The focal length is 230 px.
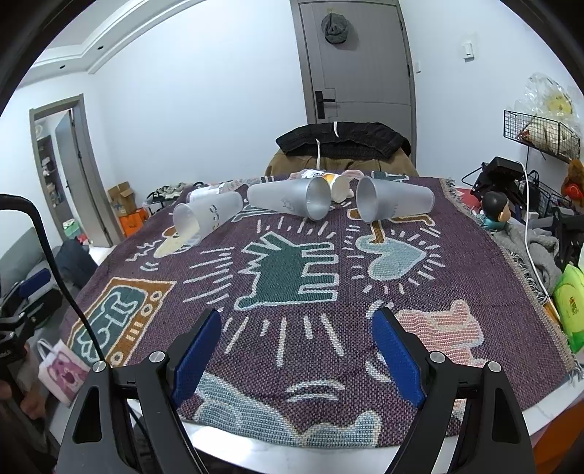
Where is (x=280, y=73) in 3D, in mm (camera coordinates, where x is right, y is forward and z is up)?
(-116, 1353, 1380)

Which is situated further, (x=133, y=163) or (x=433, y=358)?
(x=133, y=163)

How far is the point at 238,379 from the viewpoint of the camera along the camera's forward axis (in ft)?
0.609

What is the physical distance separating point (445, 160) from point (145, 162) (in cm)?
267.3

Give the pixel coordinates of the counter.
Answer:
[445,454]

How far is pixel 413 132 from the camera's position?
1472 mm

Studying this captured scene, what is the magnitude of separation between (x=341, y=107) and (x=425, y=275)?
5.481 ft

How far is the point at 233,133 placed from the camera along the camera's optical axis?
1.681m

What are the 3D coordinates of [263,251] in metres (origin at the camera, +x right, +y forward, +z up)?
(-0.051, 0.362, -0.002)

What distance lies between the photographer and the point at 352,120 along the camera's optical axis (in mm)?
1518

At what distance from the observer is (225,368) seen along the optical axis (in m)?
0.196

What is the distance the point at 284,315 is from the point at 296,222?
0.224m

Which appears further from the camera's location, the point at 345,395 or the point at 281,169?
the point at 281,169

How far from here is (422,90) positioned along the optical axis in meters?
1.128

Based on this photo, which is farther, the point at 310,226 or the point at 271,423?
the point at 310,226

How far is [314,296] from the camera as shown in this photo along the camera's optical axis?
268mm

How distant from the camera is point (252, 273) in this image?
32.0cm

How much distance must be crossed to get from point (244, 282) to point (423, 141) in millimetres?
1726
